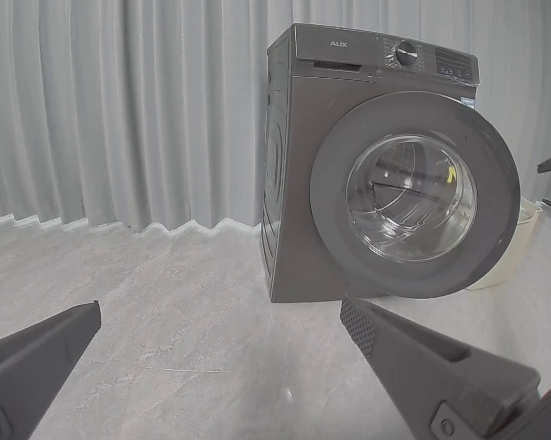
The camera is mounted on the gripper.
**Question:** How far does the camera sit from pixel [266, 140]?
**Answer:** 40.7 in or so.

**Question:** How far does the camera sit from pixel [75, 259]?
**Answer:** 35.9 in or so.

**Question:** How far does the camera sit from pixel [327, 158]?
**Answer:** 24.7 in or so.

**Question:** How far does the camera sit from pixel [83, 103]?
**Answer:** 33.0 in or so.

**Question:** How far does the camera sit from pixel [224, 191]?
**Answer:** 48.5 in or so.

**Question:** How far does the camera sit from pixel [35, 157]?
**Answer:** 34.8 in or so.

